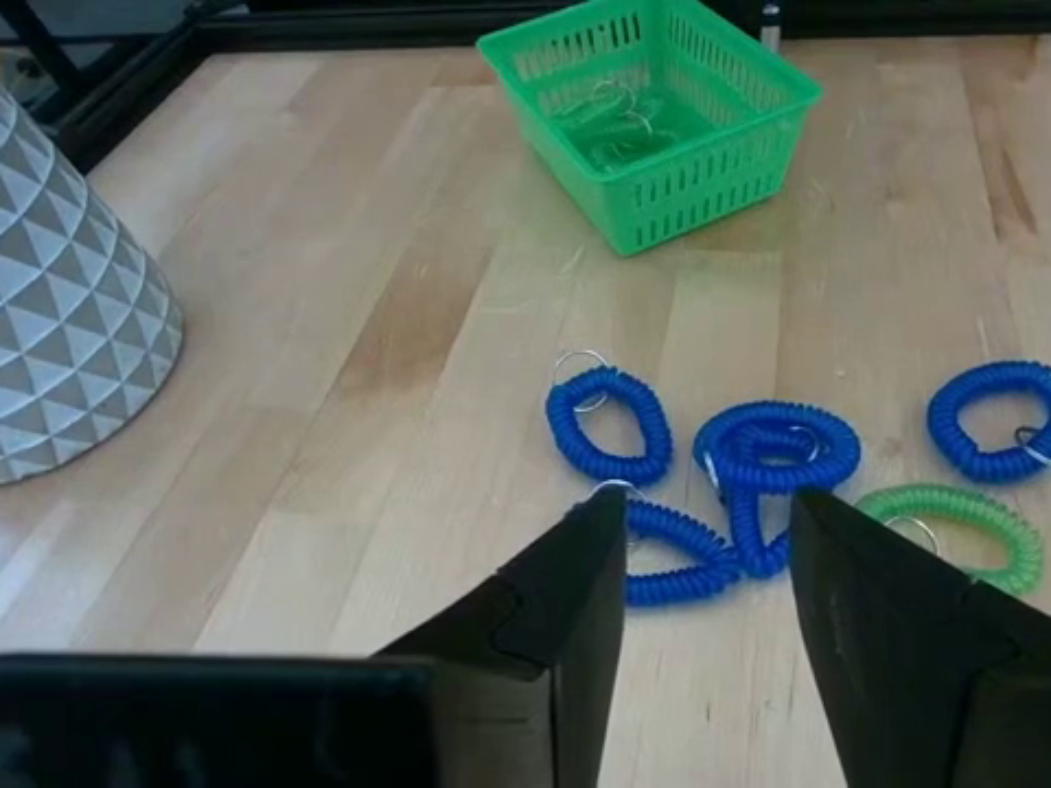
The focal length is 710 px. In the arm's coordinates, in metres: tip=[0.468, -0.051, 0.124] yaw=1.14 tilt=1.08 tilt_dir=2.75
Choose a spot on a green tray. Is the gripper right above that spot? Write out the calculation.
Green tray: pixel (657, 47)
Going straight down, the gripper lands at: (694, 754)
Error right in the picture ≈ 0.001 m
Error up in the picture ≈ 0.366 m
Picture right, in the arm's axes = (cos(yaw), sin(yaw)) = (cos(1.14), sin(1.14)) = (0.418, 0.909)
Picture up, in the arm's axes = (-sin(yaw), cos(yaw)) = (-0.909, 0.418)
Move = error right × picture right + error up × picture up = 0.001 × (0.418, 0.909) + 0.366 × (-0.909, 0.418) = (-0.332, 0.154) m
Target = tip + move = (0.468, -0.051) + (-0.332, 0.154) = (0.136, 0.103) m
Length of the move = √((-0.332)² + 0.154²) = 0.366 m
Lined up (within 0.02 m)? 0.366 ≥ 0.02, so no
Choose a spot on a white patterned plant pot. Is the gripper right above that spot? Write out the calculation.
White patterned plant pot: pixel (49, 309)
Going straight down, the gripper lands at: (694, 754)
Error right in the picture ≈ -0.232 m
Error up in the picture ≈ 0.142 m
Picture right, in the arm's axes = (cos(yaw), sin(yaw)) = (cos(1.14), sin(1.14)) = (0.418, 0.909)
Picture up, in the arm's axes = (-sin(yaw), cos(yaw)) = (-0.909, 0.418)
Move = error right × picture right + error up × picture up = -0.232 × (0.418, 0.909) + 0.142 × (-0.909, 0.418) = (-0.226, -0.152) m
Target = tip + move = (0.468, -0.051) + (-0.226, -0.152) = (0.242, -0.203) m
Length of the move = √((-0.226)² + (-0.152)²) = 0.272 m
Lined up (within 0.02 m)? 0.272 ≥ 0.02, so no
